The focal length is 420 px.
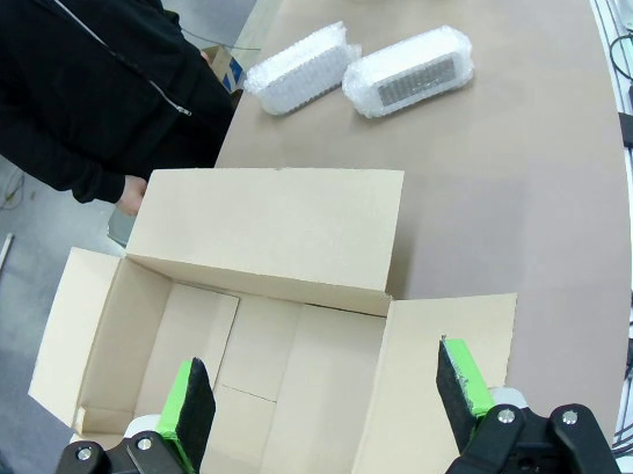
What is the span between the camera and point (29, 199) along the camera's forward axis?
272.3 centimetres

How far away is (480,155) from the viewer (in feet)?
1.616

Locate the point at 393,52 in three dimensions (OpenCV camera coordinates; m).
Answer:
(0.102, -0.241, 0.506)

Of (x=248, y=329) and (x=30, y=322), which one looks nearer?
(x=248, y=329)

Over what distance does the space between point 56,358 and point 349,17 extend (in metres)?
0.727

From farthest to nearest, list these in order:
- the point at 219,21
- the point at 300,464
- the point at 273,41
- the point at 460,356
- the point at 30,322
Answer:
the point at 219,21, the point at 30,322, the point at 273,41, the point at 300,464, the point at 460,356

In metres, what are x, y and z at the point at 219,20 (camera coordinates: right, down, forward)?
(-0.644, -1.467, 2.520)

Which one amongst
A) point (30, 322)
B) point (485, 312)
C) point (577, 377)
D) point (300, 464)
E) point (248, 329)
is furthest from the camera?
point (30, 322)

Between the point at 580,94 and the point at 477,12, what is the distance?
0.748 ft

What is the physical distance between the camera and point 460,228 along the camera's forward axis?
0.469 meters

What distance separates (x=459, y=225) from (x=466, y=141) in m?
0.117

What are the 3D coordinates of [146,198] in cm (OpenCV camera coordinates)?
(-22.5, -5.1, 52.3)

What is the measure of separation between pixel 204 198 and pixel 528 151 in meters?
0.401

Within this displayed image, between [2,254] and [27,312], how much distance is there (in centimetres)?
71.3

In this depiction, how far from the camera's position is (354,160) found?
0.558 m

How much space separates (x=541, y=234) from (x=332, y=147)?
30.4 centimetres

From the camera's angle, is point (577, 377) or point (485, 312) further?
point (577, 377)

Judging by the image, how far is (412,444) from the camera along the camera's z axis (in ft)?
0.961

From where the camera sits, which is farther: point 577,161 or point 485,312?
point 577,161

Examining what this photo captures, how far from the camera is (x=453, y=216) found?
1.565 feet

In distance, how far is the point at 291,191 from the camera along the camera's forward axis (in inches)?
17.19

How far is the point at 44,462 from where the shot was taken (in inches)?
67.75

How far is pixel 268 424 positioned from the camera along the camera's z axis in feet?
1.504
